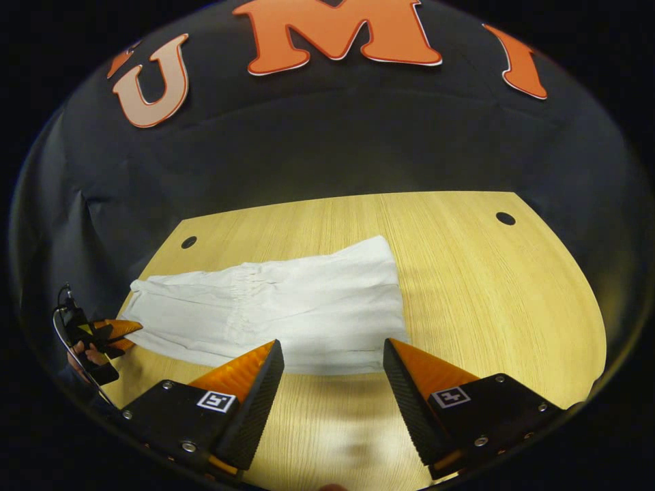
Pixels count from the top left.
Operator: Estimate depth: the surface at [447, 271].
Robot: Roughly 34.8 cm from the viewpoint.
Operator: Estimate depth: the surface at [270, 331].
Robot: Roughly 29.0 cm from the viewpoint.
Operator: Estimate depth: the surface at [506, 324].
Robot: Roughly 23.7 cm from the viewpoint.
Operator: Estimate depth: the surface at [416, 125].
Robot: Roughly 37.7 cm from the viewpoint.
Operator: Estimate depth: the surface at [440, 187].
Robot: Roughly 51.2 cm from the viewpoint.
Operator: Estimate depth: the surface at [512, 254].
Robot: Roughly 33.0 cm from the viewpoint.
